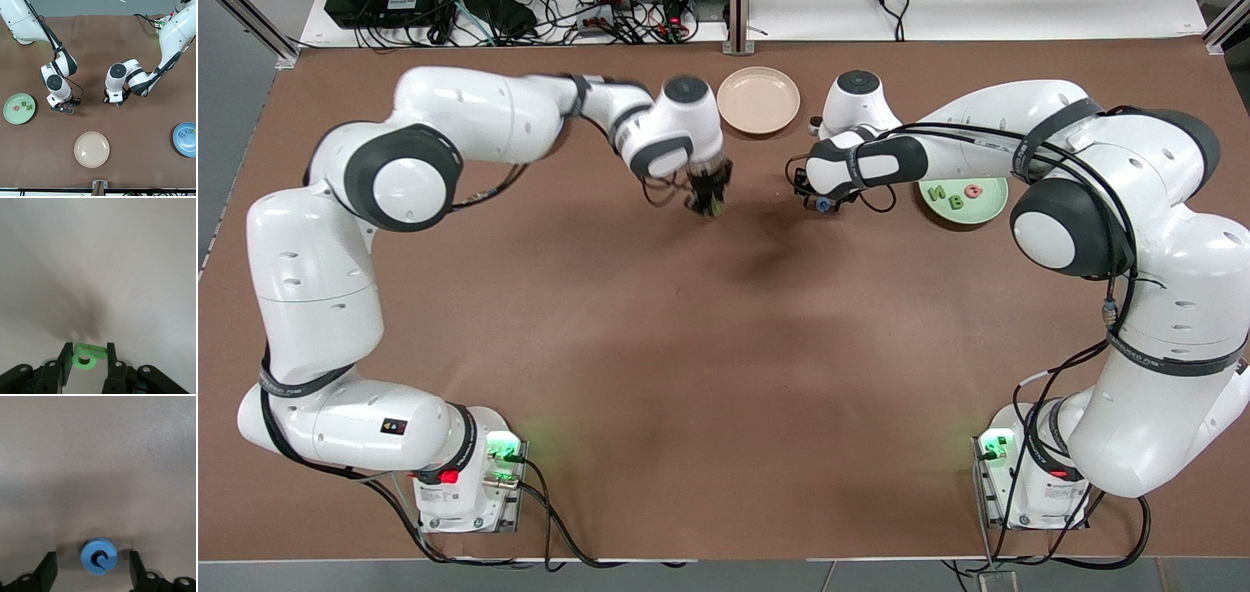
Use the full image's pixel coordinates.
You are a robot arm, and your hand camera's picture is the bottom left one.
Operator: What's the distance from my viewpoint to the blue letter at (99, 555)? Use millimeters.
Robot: 150 mm.
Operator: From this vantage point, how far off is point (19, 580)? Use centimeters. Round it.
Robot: 11 cm.
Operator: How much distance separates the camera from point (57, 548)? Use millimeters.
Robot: 160 mm.
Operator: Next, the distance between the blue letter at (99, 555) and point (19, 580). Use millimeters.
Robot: 65 mm.
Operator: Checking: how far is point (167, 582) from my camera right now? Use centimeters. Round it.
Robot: 11 cm.
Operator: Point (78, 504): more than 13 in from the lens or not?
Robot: No.
